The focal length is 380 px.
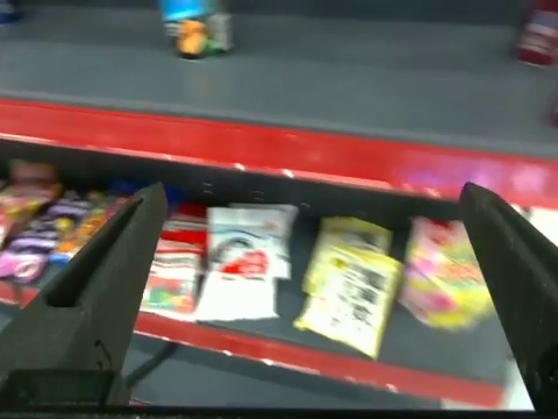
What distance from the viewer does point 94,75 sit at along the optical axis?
0.433m

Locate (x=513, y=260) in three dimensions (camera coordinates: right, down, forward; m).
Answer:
(0.057, 0.012, 0.093)

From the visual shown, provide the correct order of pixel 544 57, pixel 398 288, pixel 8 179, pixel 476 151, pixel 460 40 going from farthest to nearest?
1. pixel 8 179
2. pixel 398 288
3. pixel 460 40
4. pixel 544 57
5. pixel 476 151

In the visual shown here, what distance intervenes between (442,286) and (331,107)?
37.9 cm

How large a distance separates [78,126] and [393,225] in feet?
2.013

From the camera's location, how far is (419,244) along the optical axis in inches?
22.15

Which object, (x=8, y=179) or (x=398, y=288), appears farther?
(x=8, y=179)

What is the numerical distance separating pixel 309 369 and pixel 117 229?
0.611m

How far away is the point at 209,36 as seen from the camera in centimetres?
42.5

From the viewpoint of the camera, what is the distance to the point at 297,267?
28.95 inches

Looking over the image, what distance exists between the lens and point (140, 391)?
0.954m

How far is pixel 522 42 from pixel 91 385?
1.650 feet

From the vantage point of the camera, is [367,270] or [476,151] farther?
[367,270]

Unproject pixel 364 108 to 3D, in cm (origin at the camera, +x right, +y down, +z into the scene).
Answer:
(7.9, -9.1, 34.7)

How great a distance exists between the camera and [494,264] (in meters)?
0.103

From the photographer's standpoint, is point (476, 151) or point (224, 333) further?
point (224, 333)

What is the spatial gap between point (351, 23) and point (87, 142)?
38.1cm

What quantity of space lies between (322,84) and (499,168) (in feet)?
0.599

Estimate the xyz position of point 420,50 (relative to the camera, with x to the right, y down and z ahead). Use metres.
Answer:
(0.170, -0.190, 0.455)

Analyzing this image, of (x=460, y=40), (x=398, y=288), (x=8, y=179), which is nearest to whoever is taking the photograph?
(x=460, y=40)

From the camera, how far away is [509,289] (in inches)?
3.72

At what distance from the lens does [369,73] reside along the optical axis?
40.6 cm

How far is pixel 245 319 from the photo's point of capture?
662 millimetres
